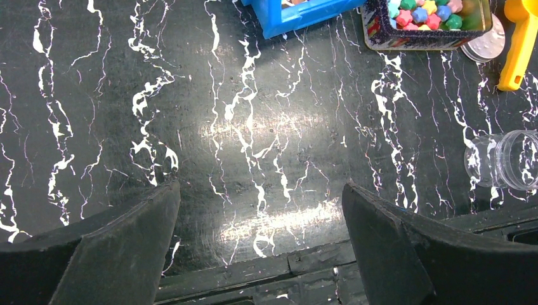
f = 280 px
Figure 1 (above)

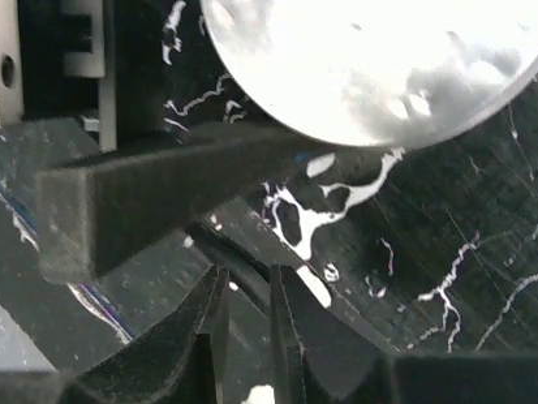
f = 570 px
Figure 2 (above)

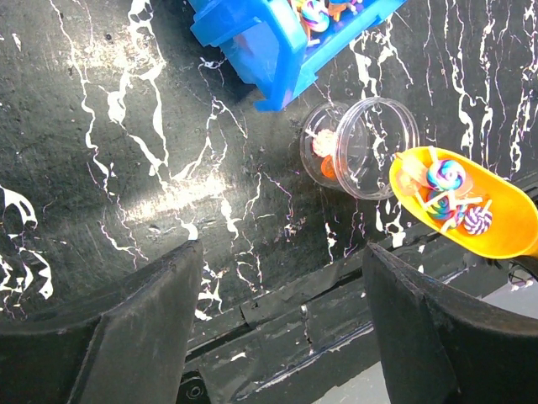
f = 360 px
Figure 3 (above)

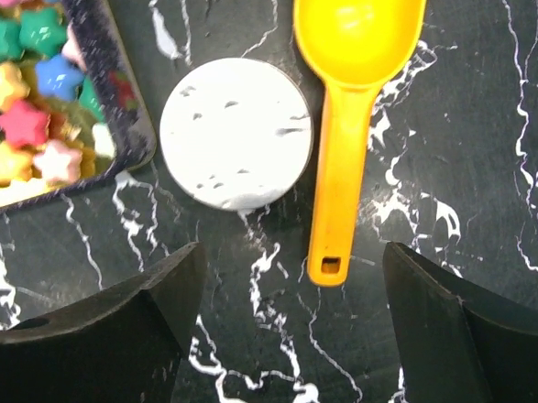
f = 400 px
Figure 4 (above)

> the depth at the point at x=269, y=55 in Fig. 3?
around 21 cm
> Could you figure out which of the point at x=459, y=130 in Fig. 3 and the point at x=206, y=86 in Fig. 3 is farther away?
the point at x=459, y=130 in Fig. 3
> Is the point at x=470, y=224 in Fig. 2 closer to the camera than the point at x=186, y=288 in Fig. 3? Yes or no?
no
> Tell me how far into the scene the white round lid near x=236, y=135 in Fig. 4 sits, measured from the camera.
around 22 cm
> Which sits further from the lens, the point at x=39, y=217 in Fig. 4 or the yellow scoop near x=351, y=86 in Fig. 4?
the point at x=39, y=217 in Fig. 4
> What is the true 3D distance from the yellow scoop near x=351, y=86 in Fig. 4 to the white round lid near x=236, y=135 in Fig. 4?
around 7 cm
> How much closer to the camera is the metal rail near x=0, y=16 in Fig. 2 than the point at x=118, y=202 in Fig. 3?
16 cm
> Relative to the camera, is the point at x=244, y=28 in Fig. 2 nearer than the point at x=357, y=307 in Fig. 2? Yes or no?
yes
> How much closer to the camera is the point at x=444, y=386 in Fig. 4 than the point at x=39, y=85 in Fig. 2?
4 cm
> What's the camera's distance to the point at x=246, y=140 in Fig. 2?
around 14 cm
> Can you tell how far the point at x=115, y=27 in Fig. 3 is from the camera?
around 24 cm
